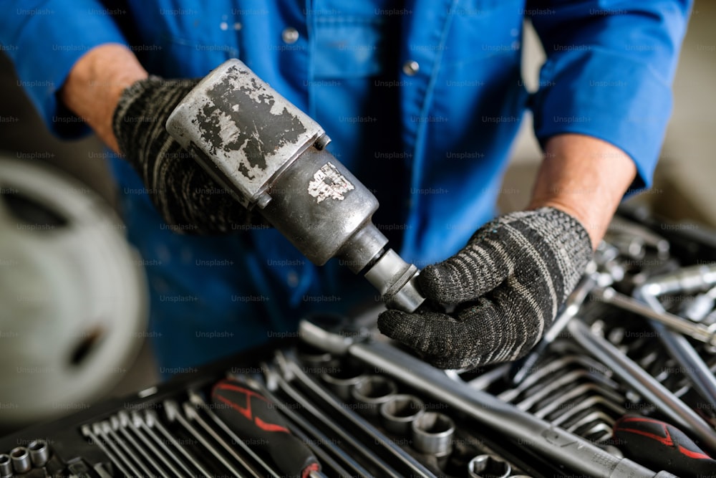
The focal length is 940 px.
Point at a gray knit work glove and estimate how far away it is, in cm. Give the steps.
Pixel: (495, 290)
Opposite edges: (415, 349), (583, 227)
Size in the image = sqrt((583 - 415)^2 + (349 - 227)^2) = 208 px
Real size ≈ 15.1 cm
Distance = focal length * real size / size in the image = 940 * 15.1 / 208 = 68.2 cm
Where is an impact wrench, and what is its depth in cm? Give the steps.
Pixel: (288, 175)
Opposite edges: (196, 85), (419, 304)
Size in the image = sqrt((419 - 196)^2 + (304 - 85)^2) = 313 px
Real size ≈ 21.9 cm
Distance = focal length * real size / size in the image = 940 * 21.9 / 313 = 65.8 cm
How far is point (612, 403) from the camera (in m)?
0.754
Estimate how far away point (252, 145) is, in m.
0.648
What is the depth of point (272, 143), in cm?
64.7
